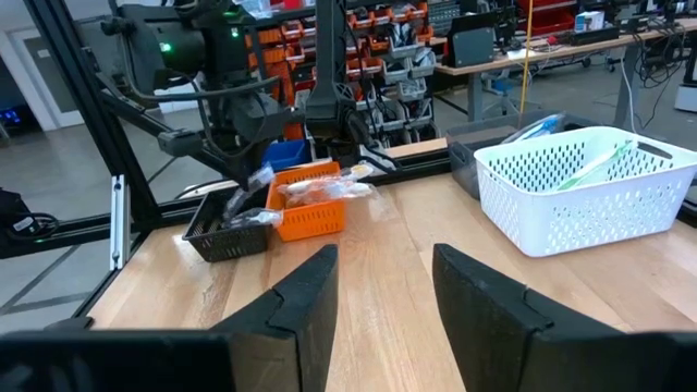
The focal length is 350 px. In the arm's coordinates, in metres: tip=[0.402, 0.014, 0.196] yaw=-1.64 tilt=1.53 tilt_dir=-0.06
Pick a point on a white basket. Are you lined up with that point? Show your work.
White basket: at (623, 207)
Spot straight below the gripper: below the image
Error right in the image ≈ 0.249 m
Error up in the image ≈ 0.235 m
Image right, in the arm's axes = (cos(yaw), sin(yaw)) = (cos(-1.64), sin(-1.64)) = (-0.069, -0.998)
Image up, in the arm's axes = (-sin(yaw), cos(yaw)) = (0.998, -0.069)
Move = error right × image right + error up × image up = 0.249 × (-0.069, -0.998) + 0.235 × (0.998, -0.069) = (0.217, -0.265) m
Target = tip + move = (0.402, 0.014) + (0.217, -0.265) = (0.619, -0.251) m
Length of the move = √(0.217² + (-0.265)²) = 0.343 m
Lined up (within 0.02 m)? 0.343 ≥ 0.02, so no
